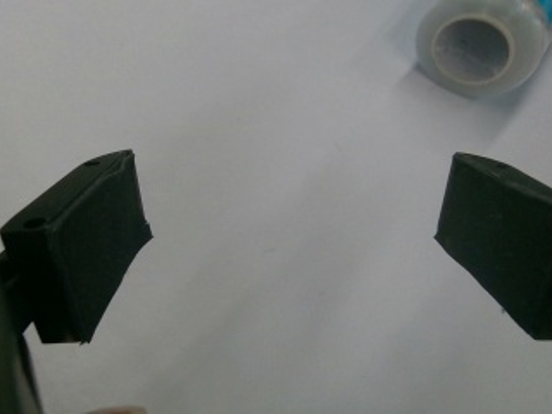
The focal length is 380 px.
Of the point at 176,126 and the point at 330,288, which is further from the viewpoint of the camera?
the point at 176,126

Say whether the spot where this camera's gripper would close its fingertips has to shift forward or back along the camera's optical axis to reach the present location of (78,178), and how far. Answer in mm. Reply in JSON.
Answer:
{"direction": "back", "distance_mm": 25}

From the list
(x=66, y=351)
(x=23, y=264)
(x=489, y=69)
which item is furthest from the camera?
(x=489, y=69)

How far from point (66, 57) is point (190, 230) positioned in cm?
13.7

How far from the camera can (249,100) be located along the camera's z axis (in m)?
0.211

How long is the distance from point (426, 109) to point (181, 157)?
0.138 meters

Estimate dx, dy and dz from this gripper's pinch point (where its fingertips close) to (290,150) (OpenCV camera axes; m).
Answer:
(0.004, -0.025, 0.091)

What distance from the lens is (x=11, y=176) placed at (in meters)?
0.190

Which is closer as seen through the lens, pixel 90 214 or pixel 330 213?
pixel 90 214

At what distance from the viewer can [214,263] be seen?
17.5 centimetres

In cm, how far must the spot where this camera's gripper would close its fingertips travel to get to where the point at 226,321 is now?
8.3

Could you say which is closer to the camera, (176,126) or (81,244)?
(81,244)

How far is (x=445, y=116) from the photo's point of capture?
209 millimetres

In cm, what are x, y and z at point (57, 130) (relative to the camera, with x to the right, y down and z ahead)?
(-11.9, -4.2, 20.2)

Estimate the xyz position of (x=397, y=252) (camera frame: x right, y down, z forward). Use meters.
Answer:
(0.058, 0.022, 0.179)

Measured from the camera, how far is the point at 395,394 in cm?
15.5

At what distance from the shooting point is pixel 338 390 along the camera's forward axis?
6.09 inches

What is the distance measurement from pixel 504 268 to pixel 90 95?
0.708ft

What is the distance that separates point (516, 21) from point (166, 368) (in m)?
0.223

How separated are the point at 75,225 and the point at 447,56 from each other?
209 mm

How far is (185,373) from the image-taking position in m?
0.156

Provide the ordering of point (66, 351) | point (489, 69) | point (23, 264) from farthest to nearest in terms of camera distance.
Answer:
point (489, 69)
point (66, 351)
point (23, 264)

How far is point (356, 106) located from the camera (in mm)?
211

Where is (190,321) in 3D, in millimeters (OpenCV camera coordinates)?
(-38, 50, 164)

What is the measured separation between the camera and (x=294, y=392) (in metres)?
0.154

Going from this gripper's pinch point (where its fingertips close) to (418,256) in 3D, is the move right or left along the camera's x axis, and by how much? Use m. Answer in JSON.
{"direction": "right", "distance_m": 0.064}

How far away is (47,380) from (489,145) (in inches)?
9.44
